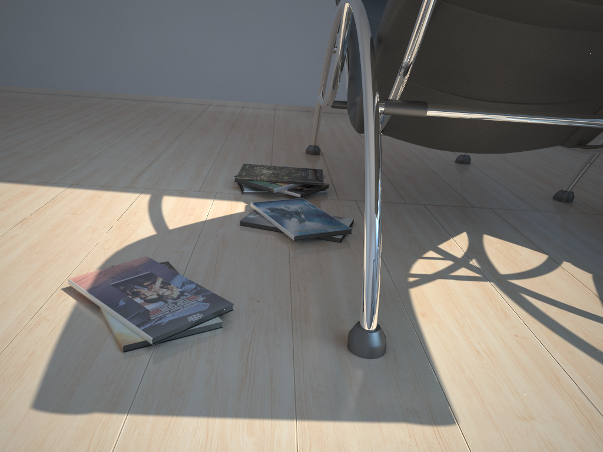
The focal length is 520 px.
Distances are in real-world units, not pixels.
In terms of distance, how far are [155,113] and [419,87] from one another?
8.17ft

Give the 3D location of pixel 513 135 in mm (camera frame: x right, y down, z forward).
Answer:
(586, -252, 1446)

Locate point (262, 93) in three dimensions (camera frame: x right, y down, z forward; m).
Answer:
(-0.29, -1.01, 3.99)

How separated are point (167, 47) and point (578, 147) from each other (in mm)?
3135

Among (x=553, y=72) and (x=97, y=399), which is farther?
(x=553, y=72)

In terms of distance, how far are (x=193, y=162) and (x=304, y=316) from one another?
1343 mm

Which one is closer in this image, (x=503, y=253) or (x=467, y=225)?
(x=503, y=253)

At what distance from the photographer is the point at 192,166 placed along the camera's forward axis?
2179mm

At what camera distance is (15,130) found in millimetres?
2603

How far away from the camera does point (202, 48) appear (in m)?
3.86

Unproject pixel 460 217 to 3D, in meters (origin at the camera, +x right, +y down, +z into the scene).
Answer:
(0.55, -0.03, 1.79)

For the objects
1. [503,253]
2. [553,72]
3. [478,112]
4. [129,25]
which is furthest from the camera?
[129,25]

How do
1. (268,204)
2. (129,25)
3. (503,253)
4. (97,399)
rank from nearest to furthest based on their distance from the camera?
(97,399), (503,253), (268,204), (129,25)

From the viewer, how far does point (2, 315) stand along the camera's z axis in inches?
39.5

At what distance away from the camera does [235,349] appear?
950 mm

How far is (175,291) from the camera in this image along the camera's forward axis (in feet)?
3.55

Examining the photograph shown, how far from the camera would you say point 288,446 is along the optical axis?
2.41 feet

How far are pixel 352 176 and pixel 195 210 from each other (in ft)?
2.66

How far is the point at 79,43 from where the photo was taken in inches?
150

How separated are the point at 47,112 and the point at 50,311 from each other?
8.37ft

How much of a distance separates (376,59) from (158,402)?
87 cm

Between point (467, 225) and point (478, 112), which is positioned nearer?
point (478, 112)

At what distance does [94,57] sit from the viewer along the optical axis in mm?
3853
